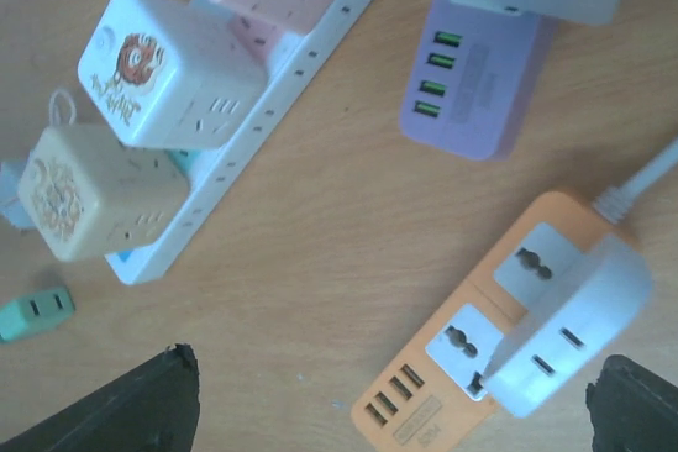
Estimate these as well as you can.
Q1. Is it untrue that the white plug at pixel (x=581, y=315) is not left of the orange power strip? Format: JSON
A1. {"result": "no"}

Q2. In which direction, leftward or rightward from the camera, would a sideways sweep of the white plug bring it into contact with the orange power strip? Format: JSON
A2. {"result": "leftward"}

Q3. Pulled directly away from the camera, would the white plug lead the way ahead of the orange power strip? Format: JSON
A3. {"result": "no"}

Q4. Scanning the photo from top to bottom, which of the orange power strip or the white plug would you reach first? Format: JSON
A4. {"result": "the white plug"}

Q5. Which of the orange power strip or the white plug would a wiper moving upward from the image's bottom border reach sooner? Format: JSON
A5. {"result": "the orange power strip"}

